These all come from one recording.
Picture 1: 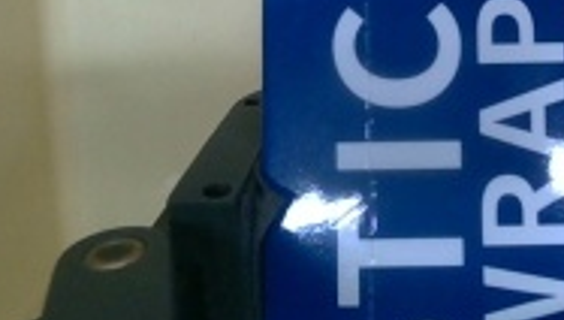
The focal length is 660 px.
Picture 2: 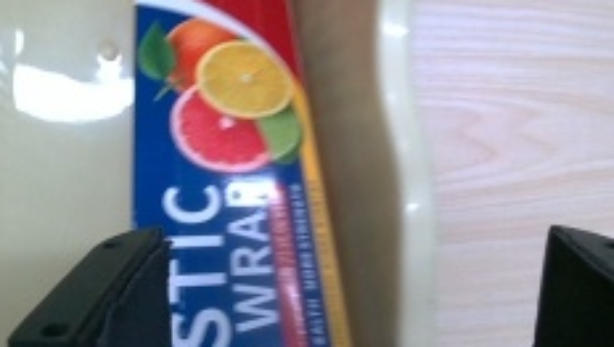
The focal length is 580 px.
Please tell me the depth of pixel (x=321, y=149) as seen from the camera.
17.8cm.
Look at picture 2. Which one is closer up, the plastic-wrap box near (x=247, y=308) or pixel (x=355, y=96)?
The plastic-wrap box near (x=247, y=308).
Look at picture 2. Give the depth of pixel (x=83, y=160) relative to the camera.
26.1cm.
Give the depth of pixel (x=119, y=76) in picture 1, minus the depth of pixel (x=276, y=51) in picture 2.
7.5cm.
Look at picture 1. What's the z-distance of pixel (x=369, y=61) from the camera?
7.7cm.
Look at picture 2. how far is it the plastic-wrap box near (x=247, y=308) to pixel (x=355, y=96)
6.5cm.
